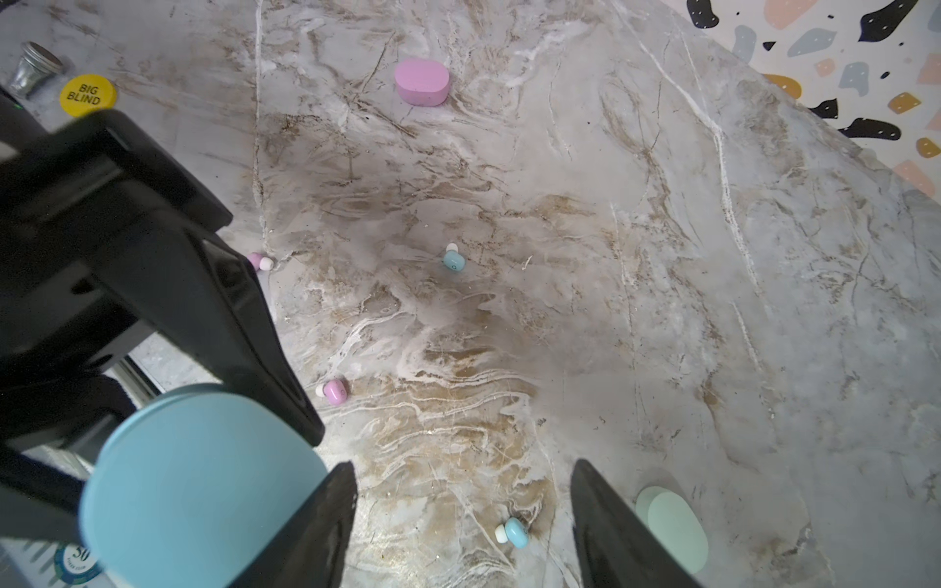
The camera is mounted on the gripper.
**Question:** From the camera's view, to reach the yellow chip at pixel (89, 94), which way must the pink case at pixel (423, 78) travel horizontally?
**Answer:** left

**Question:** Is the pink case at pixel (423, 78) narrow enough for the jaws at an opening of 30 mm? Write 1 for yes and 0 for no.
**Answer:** 0

